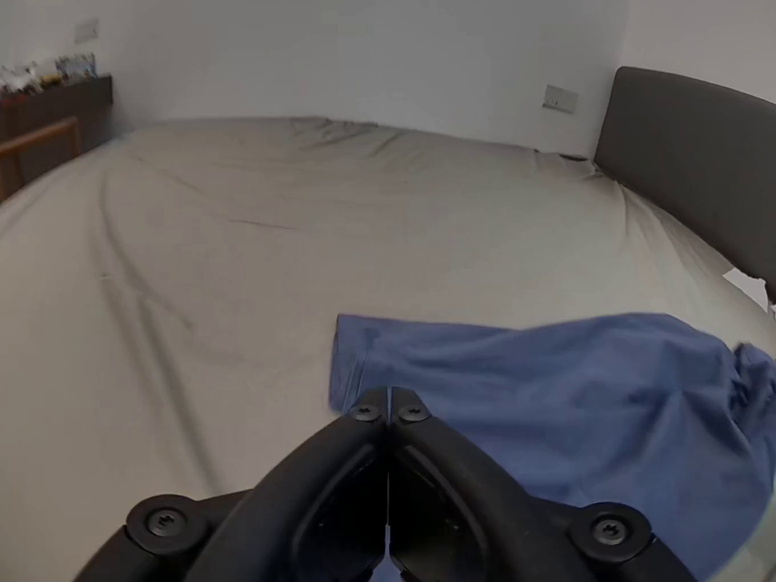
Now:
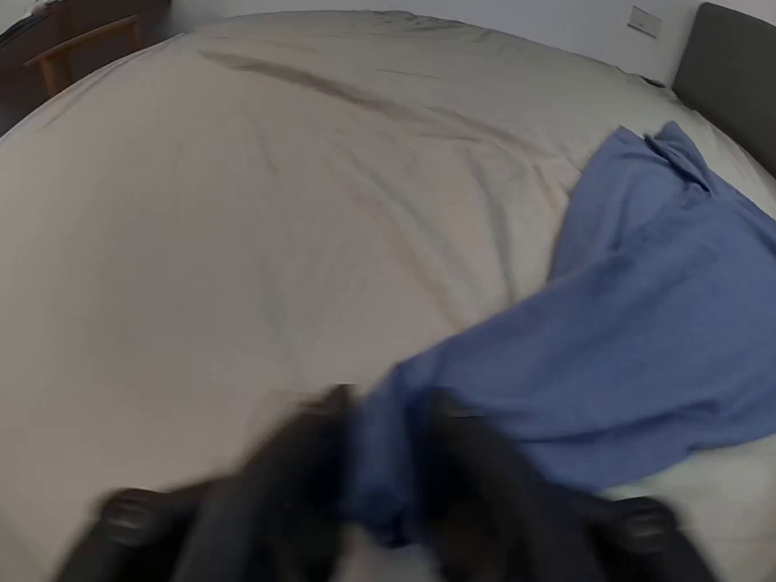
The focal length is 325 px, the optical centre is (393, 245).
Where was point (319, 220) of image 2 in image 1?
[137, 415]
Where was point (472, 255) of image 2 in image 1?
[226, 454]
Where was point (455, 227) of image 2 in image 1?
[222, 428]
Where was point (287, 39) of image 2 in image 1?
[188, 170]
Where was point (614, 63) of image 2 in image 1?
[531, 145]
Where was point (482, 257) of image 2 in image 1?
[232, 456]
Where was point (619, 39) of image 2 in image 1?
[535, 120]
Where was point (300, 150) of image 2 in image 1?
[141, 342]
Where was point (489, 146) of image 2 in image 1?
[293, 329]
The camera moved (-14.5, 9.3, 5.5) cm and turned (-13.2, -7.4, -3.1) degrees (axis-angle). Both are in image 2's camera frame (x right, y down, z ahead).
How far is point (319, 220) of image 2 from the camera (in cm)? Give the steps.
Match in image 1: (137, 415)
Lens distortion: too large to triangulate
Estimated depth ≈ 18.3 cm
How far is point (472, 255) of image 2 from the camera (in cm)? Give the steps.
Match in image 1: (226, 454)
Lens distortion: too large to triangulate
Estimated depth ≈ 17.4 cm
